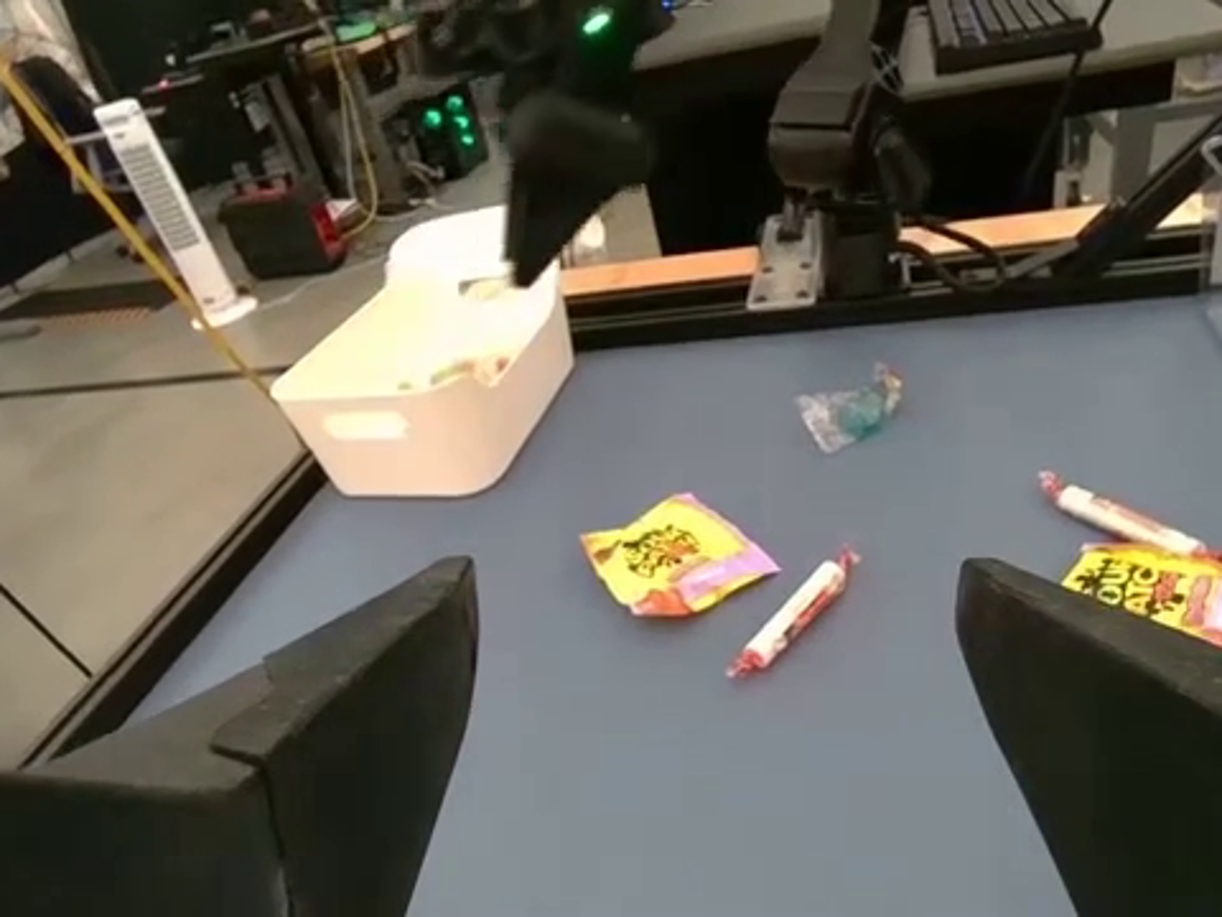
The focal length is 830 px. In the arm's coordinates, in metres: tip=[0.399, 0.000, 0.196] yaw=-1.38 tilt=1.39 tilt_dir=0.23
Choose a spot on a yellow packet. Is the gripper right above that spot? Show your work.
Yellow packet: pixel (673, 561)
Spot straight below the gripper: below the image
Error right in the image ≈ -0.034 m
Error up in the image ≈ 0.242 m
Image right, in the arm's axes = (cos(yaw), sin(yaw)) = (cos(-1.38), sin(-1.38)) = (0.190, -0.982)
Image up, in the arm's axes = (-sin(yaw), cos(yaw)) = (0.982, 0.190)
Move = error right * image right + error up * image up = -0.034 * (0.190, -0.982) + 0.242 * (0.982, 0.190) = (0.231, 0.079) m
New position = tip + move = (0.399, 0.000) + (0.231, 0.079) = (0.630, 0.079) m
Distance to move = sqrt(0.231^2 + 0.079^2) = 0.244 m
Lined up (within 0.02 m)? 0.244 >= 0.02, so no
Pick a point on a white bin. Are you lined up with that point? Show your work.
White bin: pixel (406, 444)
Spot straight below the gripper: below the image
Error right in the image ≈ -0.187 m
Error up in the image ≈ 0.348 m
Image right, in the arm's axes = (cos(yaw), sin(yaw)) = (cos(-1.38), sin(-1.38)) = (0.190, -0.982)
Image up, in the arm's axes = (-sin(yaw), cos(yaw)) = (0.982, 0.190)
Move = error right * image right + error up * image up = -0.187 * (0.190, -0.982) + 0.348 * (0.982, 0.190) = (0.306, 0.250) m
New position = tip + move = (0.399, 0.000) + (0.306, 0.250) = (0.705, 0.250) m
Distance to move = sqrt(0.306^2 + 0.250^2) = 0.395 m
Lined up (within 0.02 m)? 0.395 >= 0.02, so no
